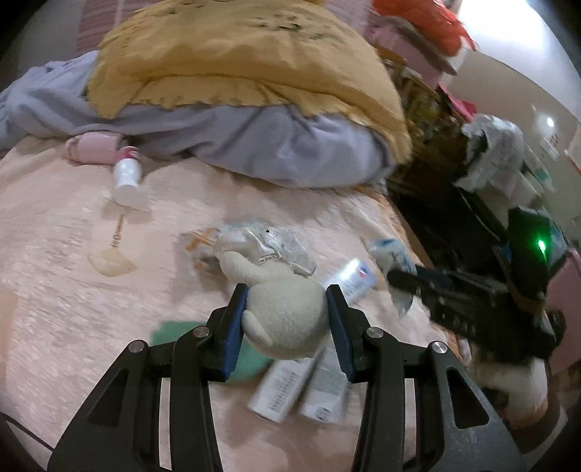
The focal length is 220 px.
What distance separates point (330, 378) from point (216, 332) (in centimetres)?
13.6

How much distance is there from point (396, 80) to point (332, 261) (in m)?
0.881

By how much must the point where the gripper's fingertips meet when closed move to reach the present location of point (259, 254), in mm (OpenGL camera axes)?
(-18, 24, -13)

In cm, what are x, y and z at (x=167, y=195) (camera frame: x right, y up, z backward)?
(-18.4, 6.4, -30.6)

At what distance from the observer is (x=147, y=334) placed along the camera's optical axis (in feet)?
0.607

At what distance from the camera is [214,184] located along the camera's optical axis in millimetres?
347

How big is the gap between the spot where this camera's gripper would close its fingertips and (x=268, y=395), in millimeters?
91

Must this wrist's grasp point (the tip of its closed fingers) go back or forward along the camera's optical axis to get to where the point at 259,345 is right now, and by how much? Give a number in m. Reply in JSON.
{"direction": "back", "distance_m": 0.034}

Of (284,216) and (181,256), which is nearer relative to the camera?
(181,256)

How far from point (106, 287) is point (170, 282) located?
0.280 ft

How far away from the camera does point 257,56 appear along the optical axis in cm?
25.6

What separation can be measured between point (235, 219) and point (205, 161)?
12.1 cm

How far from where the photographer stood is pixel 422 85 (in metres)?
0.688

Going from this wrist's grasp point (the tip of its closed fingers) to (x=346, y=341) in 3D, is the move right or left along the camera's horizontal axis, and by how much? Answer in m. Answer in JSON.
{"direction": "right", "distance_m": 0.023}

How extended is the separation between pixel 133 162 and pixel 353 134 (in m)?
0.349

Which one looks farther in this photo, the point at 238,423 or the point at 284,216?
the point at 284,216

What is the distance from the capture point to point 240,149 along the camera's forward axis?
1.088 feet

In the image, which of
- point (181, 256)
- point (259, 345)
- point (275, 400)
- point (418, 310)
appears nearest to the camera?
point (259, 345)

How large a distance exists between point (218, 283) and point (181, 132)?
24.8cm

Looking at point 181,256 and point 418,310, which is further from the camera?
point 418,310

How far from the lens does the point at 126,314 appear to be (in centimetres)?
18.8

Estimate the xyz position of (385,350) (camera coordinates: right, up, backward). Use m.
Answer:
(0.034, -0.040, -0.066)

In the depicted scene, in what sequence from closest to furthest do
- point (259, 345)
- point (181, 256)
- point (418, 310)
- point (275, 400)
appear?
point (259, 345), point (275, 400), point (181, 256), point (418, 310)

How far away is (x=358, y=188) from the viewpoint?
42.5 cm

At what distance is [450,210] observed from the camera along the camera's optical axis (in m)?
1.243

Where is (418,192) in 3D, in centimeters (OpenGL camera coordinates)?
(85.0, 29.0, -126.0)

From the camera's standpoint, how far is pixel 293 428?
15.8cm
